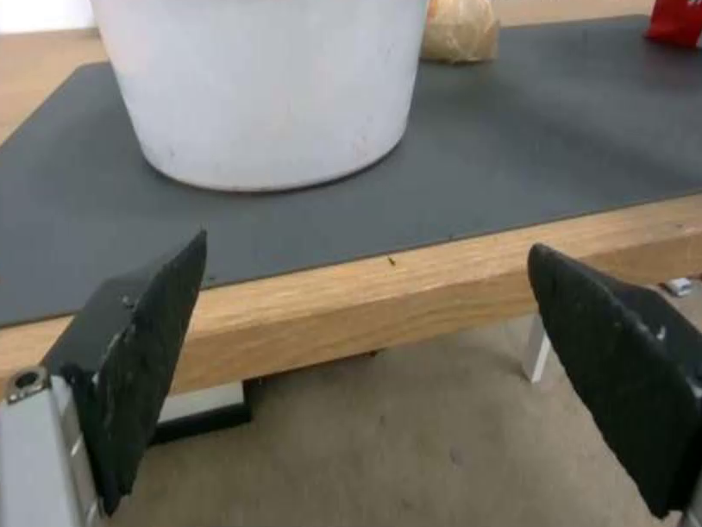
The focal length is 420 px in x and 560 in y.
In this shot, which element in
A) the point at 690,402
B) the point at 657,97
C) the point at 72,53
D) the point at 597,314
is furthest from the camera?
the point at 72,53

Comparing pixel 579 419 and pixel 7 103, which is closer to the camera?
pixel 7 103

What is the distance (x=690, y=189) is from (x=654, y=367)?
0.221 m

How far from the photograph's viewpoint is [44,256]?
19.9 centimetres

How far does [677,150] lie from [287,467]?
91.2cm

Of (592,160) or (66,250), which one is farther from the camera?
(592,160)

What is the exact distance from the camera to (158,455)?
1023 millimetres

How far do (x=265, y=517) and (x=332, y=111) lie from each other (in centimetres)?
87.4

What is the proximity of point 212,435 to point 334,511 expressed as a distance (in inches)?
13.90

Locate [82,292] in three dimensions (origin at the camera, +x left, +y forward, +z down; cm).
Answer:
(11.9, 18.0, 1.0)

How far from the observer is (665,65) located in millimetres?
434

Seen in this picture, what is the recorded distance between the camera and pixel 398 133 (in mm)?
280

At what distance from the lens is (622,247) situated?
0.216 m

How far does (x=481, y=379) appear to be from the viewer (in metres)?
1.201

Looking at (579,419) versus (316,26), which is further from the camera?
(579,419)

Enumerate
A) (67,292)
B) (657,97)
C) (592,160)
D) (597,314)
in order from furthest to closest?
(657,97)
(592,160)
(67,292)
(597,314)

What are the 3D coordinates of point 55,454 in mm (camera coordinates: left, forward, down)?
(47, 64, 23)

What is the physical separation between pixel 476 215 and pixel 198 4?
15.7 cm

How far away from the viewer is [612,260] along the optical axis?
0.713ft

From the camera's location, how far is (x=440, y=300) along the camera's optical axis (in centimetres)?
19.5

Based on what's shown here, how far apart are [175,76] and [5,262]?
0.107 m

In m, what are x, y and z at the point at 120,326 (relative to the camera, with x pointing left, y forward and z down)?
(0.049, 0.086, 0.010)

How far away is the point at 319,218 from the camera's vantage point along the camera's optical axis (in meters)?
0.225
